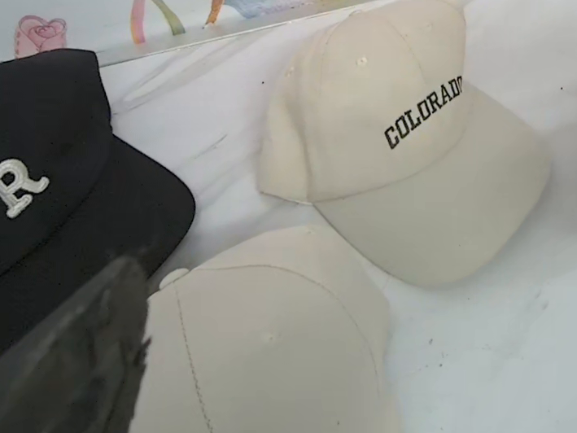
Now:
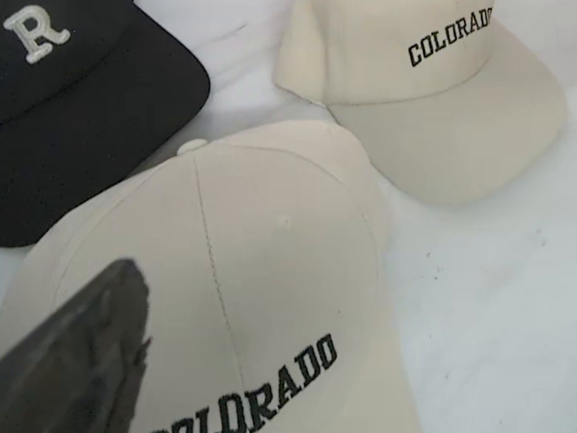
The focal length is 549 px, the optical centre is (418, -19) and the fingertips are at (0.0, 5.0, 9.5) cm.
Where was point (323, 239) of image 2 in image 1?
[312, 349]
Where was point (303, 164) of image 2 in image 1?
[283, 275]
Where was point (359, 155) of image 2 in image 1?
[344, 252]
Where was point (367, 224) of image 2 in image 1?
[357, 325]
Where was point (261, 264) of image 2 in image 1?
[249, 385]
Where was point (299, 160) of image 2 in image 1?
[279, 272]
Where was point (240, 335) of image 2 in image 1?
out of view
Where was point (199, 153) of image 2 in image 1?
[180, 283]
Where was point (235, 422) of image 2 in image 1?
out of view
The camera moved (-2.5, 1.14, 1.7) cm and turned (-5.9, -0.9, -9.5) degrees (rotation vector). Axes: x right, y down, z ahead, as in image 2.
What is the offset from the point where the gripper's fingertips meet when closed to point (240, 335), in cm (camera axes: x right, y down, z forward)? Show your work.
Match in image 1: out of view, so can't triangulate
Depth ≈ 22.7 cm
Right of the camera ≈ -7.4 cm
Down from the camera ≈ 13.8 cm
Offset = (right, down, depth) - fingertips = (-7.4, 13.8, 22.7) - (0.0, 5.0, 9.5) = (-7.4, 8.8, 13.2) cm
Between the fingers? no
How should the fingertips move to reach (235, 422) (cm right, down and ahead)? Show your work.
Match in image 1: out of view, so can't triangulate
Depth ≈ 22.9 cm
Right of the camera ≈ -7.7 cm
Down from the camera ≈ 17.3 cm
Offset = (right, down, depth) - fingertips = (-7.7, 17.3, 22.9) - (0.0, 5.0, 9.5) = (-7.7, 12.3, 13.4) cm
Between the fingers? no
